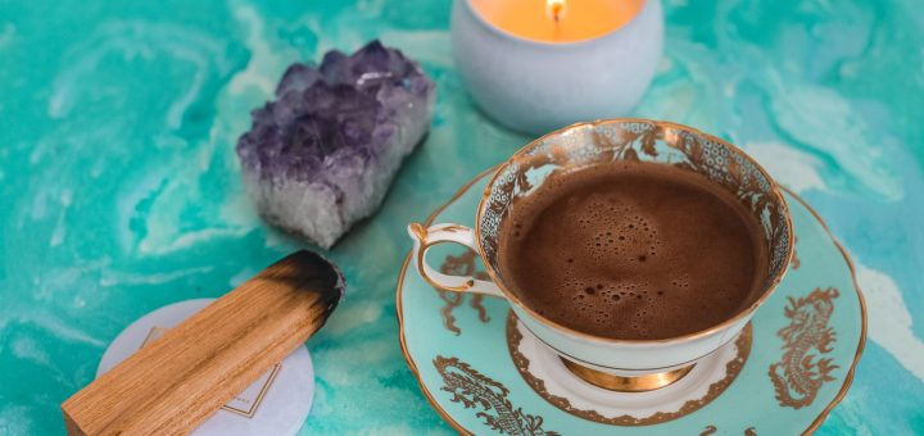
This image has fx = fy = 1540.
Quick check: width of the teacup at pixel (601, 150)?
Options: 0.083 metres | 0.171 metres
0.083 metres
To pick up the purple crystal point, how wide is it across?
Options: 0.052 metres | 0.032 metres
0.052 metres
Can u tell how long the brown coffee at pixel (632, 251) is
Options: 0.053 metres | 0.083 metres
0.083 metres
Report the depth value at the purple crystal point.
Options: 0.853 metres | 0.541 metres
0.541 metres
